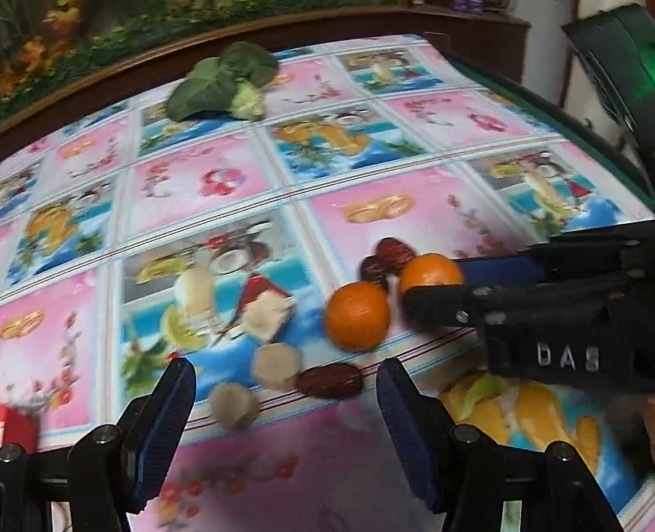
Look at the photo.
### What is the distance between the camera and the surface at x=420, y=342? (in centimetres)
About 17.6 cm.

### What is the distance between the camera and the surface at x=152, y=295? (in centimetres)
20.6 cm from the camera.

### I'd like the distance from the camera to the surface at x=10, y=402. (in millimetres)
Roughly 149 mm.

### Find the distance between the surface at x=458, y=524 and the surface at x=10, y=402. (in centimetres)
Best guess: 25.5 cm.

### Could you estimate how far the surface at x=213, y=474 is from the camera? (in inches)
The depth is 5.3 in.

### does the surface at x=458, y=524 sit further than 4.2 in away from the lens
No

